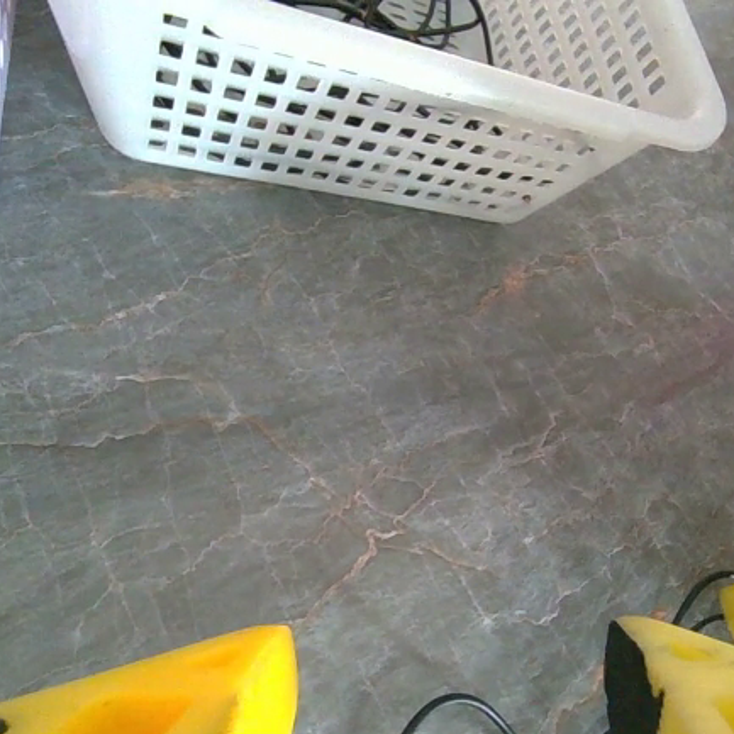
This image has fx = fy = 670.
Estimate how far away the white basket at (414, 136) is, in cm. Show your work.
Physical size ≈ 24.0 cm
Opposite edges: (94, 111), (726, 111)
Size in pixels = 726 - 94 = 632 px
Distance from the camera = focal length * physical size / size in pixels = 670 * 24.0 / 632 = 25.4 cm
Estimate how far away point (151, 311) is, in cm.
24.2
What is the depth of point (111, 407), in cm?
22.1
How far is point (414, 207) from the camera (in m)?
0.31
